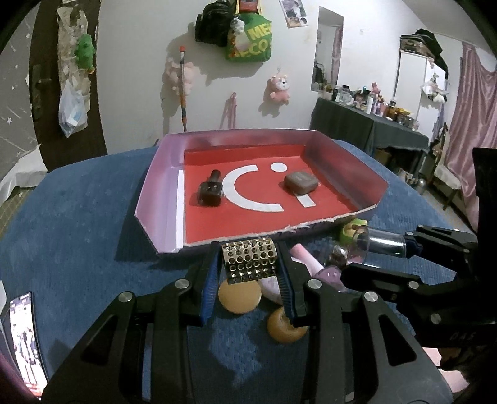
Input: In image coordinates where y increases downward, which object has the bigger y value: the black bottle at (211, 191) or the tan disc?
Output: the tan disc
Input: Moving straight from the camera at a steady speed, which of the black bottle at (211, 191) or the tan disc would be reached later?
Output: the black bottle
